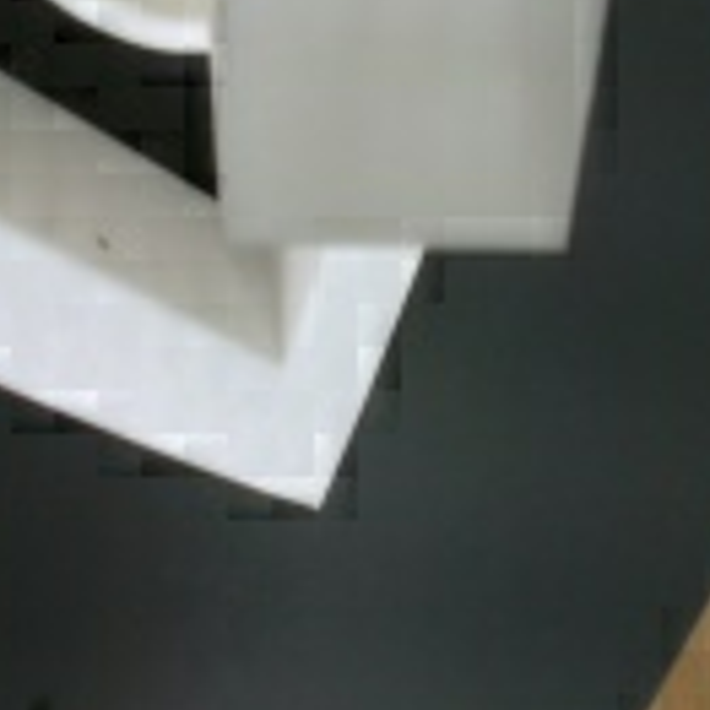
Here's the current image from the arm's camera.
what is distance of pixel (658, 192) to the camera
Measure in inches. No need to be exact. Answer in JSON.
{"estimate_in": 9}

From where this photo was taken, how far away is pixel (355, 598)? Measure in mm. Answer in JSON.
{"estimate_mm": 259}

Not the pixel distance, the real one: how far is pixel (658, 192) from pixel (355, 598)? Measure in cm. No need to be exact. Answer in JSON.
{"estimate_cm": 11}

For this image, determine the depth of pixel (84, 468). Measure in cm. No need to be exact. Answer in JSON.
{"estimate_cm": 22}

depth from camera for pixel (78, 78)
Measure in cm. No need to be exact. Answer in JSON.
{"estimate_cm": 18}

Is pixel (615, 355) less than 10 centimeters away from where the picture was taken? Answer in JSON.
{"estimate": false}

